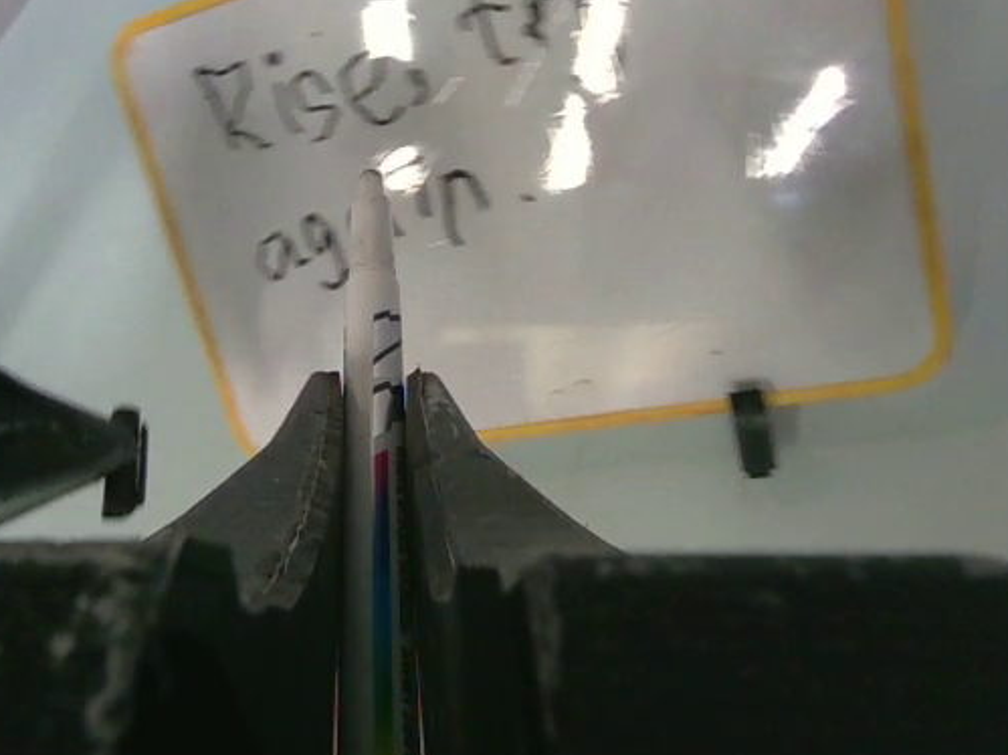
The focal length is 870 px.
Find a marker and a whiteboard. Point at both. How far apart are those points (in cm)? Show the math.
Marker: at (372, 719), depth ≈ 9.3 cm
Whiteboard: at (605, 61), depth ≈ 31.3 cm
Difference in the image plane ≈ 15.2 cm
Depth difference = 31.3 - 9.3 = 22.0 cm
Total distance = √(difference in the image plane² + depth difference²) = √(15.2² + 22.0²) = 26.7 cm
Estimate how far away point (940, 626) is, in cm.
3.2
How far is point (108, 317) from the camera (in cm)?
55.2
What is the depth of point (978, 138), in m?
0.372
